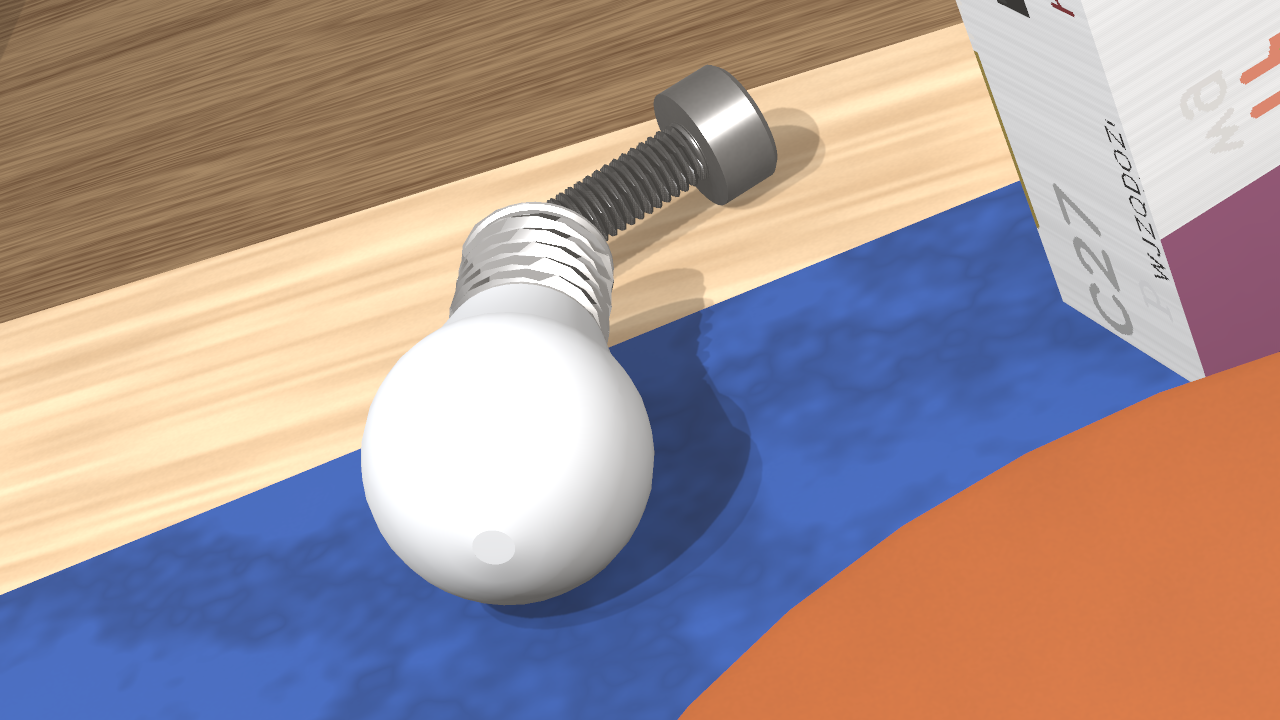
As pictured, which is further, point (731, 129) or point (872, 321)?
point (731, 129)

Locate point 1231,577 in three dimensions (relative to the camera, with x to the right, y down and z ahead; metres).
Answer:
(0.075, 0.028, 0.375)

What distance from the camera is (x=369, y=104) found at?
2106mm

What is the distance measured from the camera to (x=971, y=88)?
526 millimetres

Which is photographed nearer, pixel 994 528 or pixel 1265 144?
pixel 994 528

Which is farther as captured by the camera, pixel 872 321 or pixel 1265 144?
pixel 872 321

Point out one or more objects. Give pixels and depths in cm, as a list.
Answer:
- bolt (686, 153): 51.7 cm

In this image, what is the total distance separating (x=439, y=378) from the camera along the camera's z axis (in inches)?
16.74

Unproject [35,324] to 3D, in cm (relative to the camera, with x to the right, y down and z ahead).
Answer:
(-12.1, -0.7, 58.8)

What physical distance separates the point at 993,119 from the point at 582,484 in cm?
13.0

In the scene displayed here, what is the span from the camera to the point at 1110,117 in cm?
40.3

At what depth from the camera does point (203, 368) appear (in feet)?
1.796

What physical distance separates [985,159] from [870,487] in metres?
0.088

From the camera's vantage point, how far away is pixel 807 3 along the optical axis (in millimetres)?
1980

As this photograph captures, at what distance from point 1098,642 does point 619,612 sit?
0.288 ft

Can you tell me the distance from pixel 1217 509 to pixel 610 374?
0.096 m

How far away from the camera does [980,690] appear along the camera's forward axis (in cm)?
37.3

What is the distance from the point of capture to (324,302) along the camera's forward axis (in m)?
0.551
